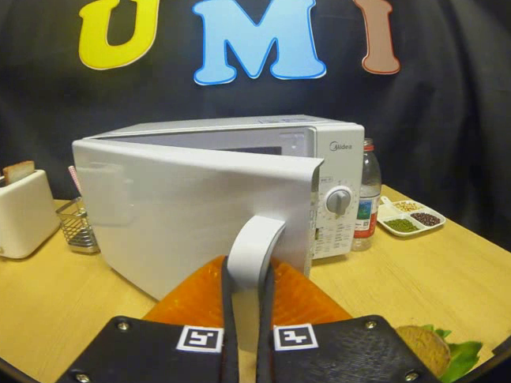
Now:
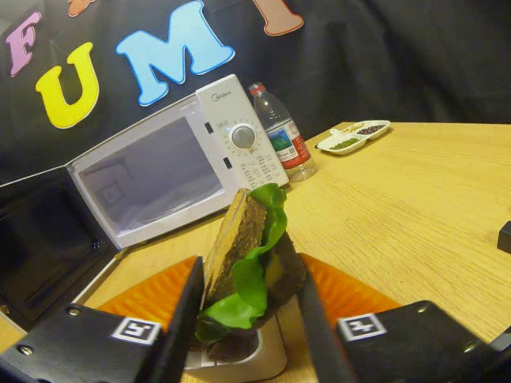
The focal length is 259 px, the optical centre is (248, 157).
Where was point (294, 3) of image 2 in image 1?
[400, 46]
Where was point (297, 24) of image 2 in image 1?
[393, 68]
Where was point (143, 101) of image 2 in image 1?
[199, 78]
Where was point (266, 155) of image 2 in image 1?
[347, 225]
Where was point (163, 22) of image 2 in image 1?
[261, 1]
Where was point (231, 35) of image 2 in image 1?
[328, 50]
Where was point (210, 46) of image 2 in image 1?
[302, 53]
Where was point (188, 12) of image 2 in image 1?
[294, 4]
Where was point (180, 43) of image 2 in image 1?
[271, 33]
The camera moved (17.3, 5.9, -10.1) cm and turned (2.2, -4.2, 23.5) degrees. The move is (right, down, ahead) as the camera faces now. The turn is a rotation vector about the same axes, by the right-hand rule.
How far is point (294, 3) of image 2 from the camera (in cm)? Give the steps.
Match in image 1: (400, 46)
Lens distortion: too large to triangulate
Depth by eye: about 72.6 cm
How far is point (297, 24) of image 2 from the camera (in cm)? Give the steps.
Match in image 1: (393, 68)
Lens distortion: too large to triangulate
Depth by eye: about 73.8 cm
